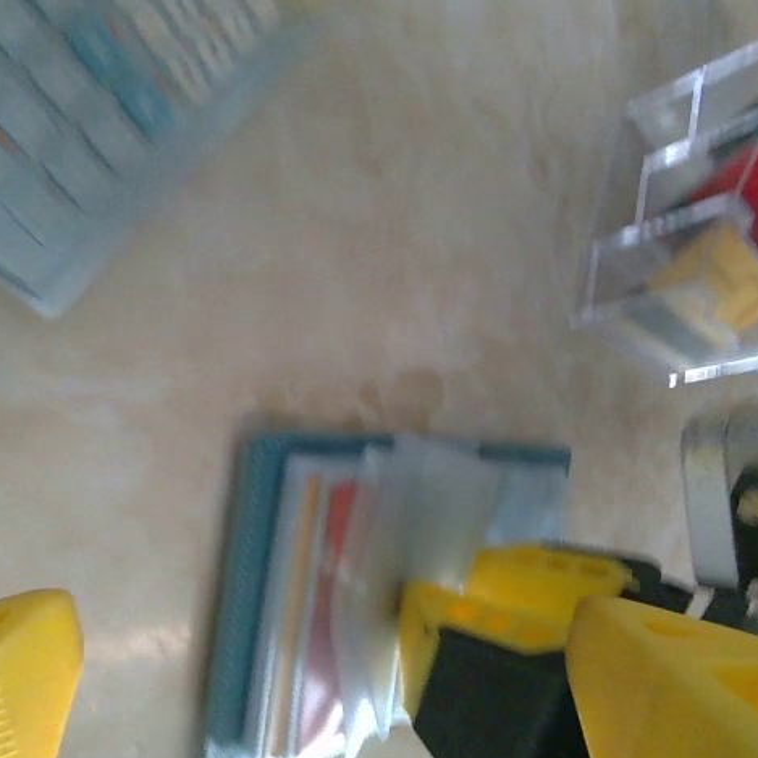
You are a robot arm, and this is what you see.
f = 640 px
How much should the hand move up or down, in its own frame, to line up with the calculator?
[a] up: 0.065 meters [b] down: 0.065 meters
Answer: a
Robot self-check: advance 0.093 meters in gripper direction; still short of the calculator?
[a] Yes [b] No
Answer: b
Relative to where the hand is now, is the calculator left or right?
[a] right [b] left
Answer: b
